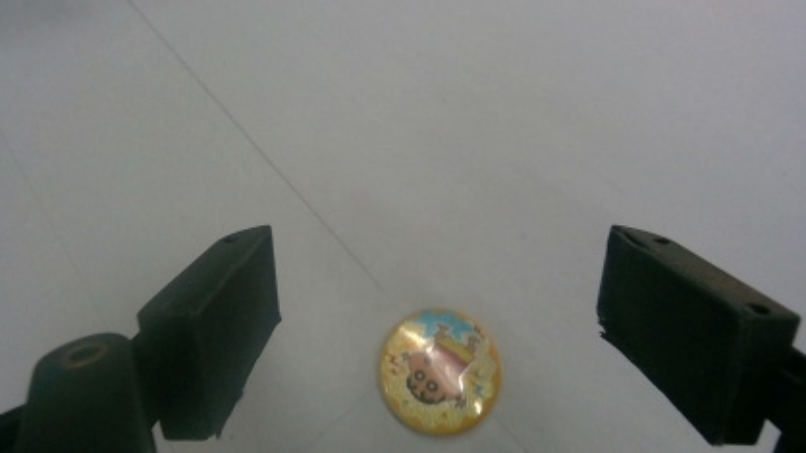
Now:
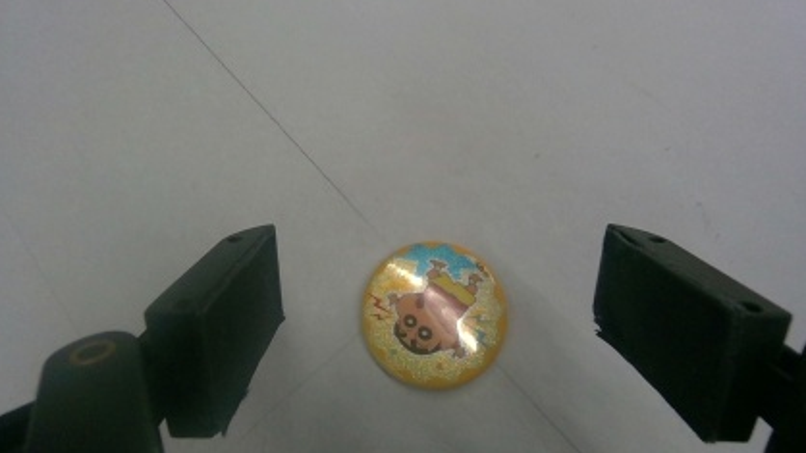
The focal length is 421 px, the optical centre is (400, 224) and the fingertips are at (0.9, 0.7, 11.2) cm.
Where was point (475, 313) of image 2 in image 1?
[473, 369]
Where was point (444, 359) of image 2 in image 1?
[448, 409]
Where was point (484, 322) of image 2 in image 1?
[482, 377]
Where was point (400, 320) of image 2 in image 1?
[411, 375]
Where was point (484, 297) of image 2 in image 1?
[481, 356]
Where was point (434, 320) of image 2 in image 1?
[440, 375]
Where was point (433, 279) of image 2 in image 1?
[439, 340]
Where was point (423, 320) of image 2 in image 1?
[430, 375]
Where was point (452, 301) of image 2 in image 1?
[454, 359]
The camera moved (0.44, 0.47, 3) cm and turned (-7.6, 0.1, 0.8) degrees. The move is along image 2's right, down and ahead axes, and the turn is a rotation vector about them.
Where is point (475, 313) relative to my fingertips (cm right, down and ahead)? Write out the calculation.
Same point in image 1: (473, 369)
Lens distortion: small
Corrected for the turn = (473, 369) rotated by (7.6, -0.1, -0.8) degrees = (471, 308)
Shift in y = 308 - 313 = -5 px, too small to triangulate
Estimated depth ≈ 12.5 cm
Right of the camera = (x - centre x) * depth / focal length = (475 - 400) * 12.5 / 421 = 2.2 cm
Down from the camera = (y - centre y) * depth / focal length = (313 - 224) * 12.5 / 421 = 2.6 cm
Offset = (right, down, depth) - fingertips = (2.2, 2.6, 12.5) - (0.9, 0.7, 11.2) = (1.3, 1.9, 1.3) cm
Between the fingers? no
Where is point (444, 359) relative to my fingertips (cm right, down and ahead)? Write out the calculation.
Same point in image 1: (448, 409)
Lens distortion: small
Corrected for the turn = (448, 409) rotated by (7.6, -0.1, -0.8) degrees = (447, 345)
Shift in y = 345 - 359 = -14 px
Pixels from centre = 345 - 224 = 121 px
Depth = (focal length * move down - pixels from centre * move ahead) / shift = (421 * 0.47 - 121 * 3) / (-14) = (197.87 - 363) / (-14) = -165.13 / (-14) = 11.8 cm
Right of the camera = (x - centre x) * depth / focal length = (444 - 400) * 11.8 / 421 = 1.2 cm
Down from the camera = (y - centre y) * depth / focal length = (359 - 224) * 11.8 / 421 = 3.8 cm
Offset = (right, down, depth) - fingertips = (1.2, 3.8, 11.8) - (0.9, 0.7, 11.2) = (0.3, 3.1, 0.6) cm
Between the fingers? no
